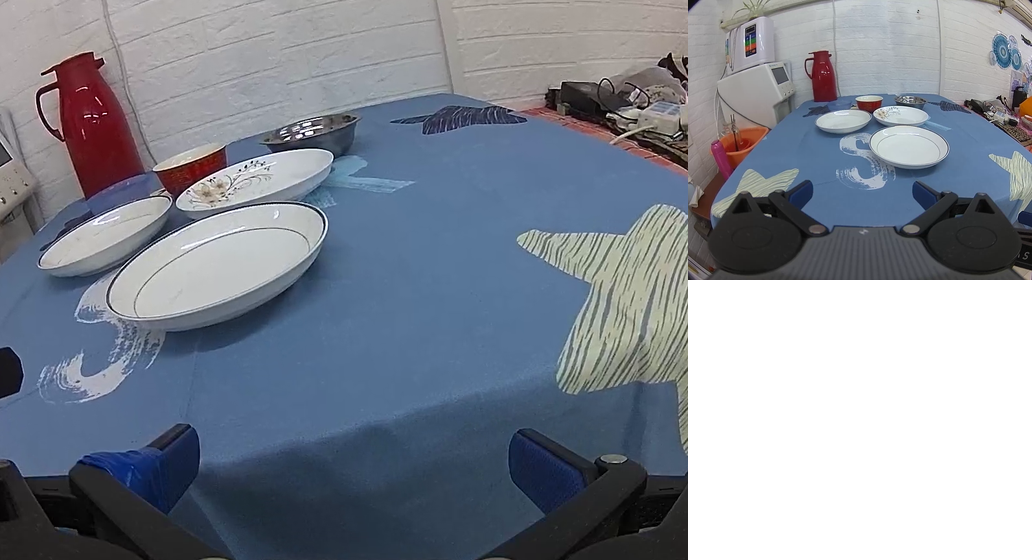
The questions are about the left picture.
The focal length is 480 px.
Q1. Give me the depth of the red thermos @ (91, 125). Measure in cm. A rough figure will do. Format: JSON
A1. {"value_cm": 82}

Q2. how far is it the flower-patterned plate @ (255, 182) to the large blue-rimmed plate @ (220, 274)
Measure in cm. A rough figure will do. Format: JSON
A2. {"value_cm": 24}

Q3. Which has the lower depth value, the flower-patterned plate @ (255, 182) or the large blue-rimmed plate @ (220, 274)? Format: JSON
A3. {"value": "large blue-rimmed plate"}

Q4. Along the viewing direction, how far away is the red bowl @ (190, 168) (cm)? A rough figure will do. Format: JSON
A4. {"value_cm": 60}

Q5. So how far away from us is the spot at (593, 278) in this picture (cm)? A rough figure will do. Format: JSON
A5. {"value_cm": 27}

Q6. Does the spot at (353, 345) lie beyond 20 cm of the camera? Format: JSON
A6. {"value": true}

